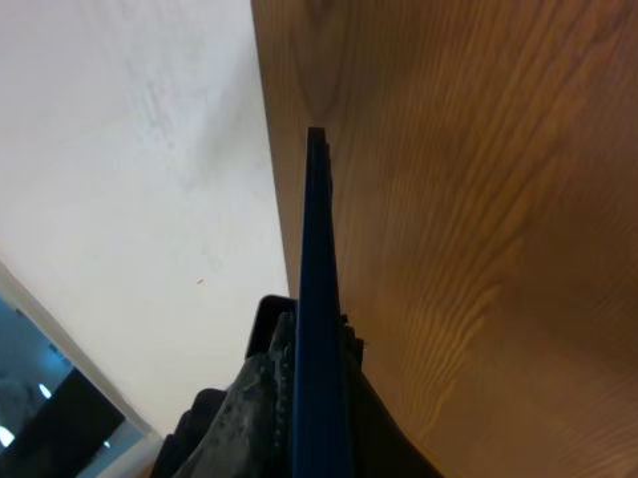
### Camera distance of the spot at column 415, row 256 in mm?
513 mm

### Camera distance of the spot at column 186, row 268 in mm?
612 mm

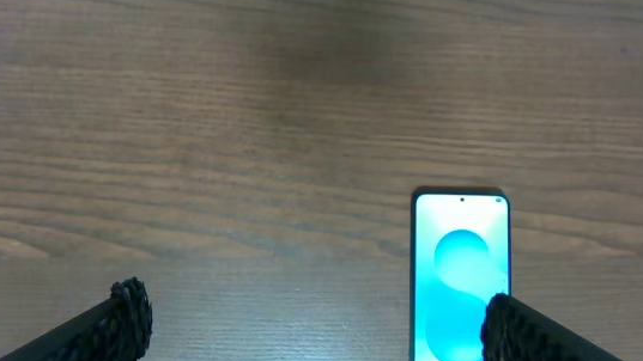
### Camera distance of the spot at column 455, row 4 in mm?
318 mm

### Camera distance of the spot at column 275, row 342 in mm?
283 mm

